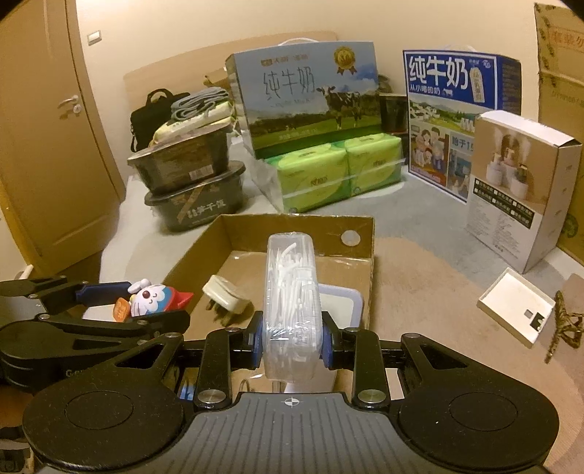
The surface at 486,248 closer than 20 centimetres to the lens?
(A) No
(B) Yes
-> A
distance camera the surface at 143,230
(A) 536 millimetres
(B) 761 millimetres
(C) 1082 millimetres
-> A
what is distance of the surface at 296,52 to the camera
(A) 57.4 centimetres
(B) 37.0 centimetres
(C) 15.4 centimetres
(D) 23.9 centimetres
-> B
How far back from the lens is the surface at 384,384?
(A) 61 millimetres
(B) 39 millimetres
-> A
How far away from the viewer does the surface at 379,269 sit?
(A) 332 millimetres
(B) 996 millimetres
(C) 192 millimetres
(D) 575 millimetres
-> A
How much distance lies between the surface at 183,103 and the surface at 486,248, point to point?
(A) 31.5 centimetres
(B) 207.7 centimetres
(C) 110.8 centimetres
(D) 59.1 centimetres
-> C
